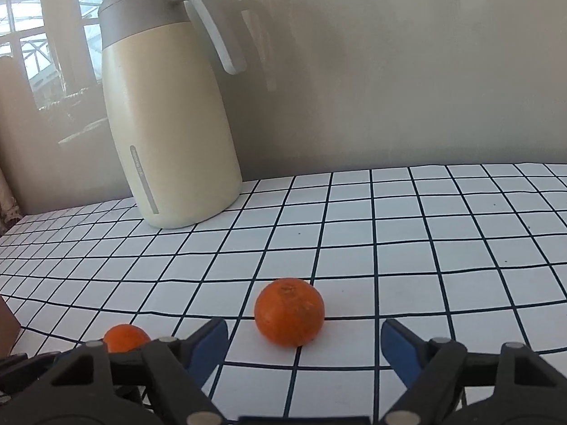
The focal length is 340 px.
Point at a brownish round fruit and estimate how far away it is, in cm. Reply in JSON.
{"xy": [289, 308], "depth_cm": 18.4}
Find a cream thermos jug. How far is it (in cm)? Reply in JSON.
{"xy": [166, 111], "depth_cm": 28.8}
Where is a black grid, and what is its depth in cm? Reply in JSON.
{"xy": [557, 258], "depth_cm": 21.2}
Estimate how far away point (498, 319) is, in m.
0.183
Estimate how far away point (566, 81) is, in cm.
29.9
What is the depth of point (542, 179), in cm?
31.4
